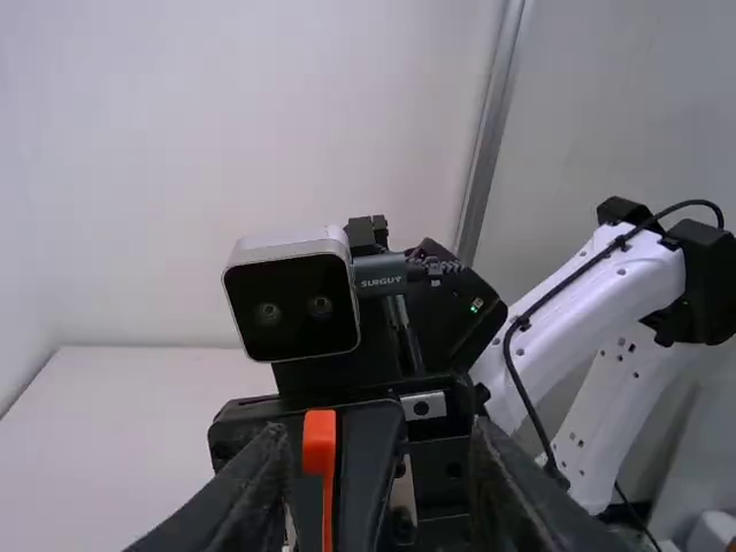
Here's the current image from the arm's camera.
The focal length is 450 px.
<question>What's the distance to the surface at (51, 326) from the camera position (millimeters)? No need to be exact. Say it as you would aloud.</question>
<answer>eight hundred forty-seven millimetres</answer>
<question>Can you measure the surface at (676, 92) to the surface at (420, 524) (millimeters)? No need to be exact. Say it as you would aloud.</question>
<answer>nine hundred ninety-six millimetres</answer>
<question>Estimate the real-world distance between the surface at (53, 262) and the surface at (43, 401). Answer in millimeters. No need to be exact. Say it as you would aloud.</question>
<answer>two hundred forty-six millimetres</answer>
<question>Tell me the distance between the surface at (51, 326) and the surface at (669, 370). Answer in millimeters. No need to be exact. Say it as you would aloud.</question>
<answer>nine hundred ninety millimetres</answer>
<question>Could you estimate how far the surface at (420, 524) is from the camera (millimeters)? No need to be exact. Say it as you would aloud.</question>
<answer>one hundred sixty-nine millimetres</answer>
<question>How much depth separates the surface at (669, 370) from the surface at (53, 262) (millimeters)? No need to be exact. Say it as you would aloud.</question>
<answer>four hundred eighteen millimetres</answer>
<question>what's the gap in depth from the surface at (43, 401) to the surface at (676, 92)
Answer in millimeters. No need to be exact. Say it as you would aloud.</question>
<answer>one hundred twenty-six millimetres</answer>
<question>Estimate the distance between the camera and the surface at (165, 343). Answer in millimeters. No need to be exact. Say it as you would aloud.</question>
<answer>nine hundred nineteen millimetres</answer>
